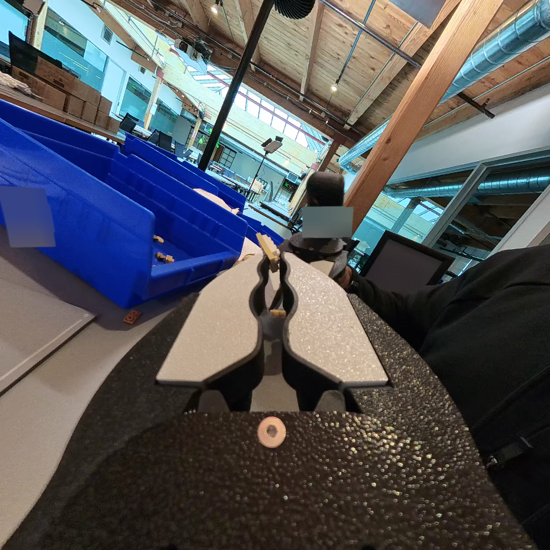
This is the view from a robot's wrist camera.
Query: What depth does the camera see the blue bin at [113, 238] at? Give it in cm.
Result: Approx. 19.7 cm.
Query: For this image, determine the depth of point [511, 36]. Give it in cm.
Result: Approx. 155.3 cm.
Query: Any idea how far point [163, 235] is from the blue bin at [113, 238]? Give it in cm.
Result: Approx. 22.1 cm.
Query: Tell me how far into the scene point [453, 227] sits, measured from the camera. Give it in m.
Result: Approx. 4.332 m.
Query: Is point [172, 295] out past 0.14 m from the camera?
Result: Yes.
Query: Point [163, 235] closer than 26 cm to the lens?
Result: No.
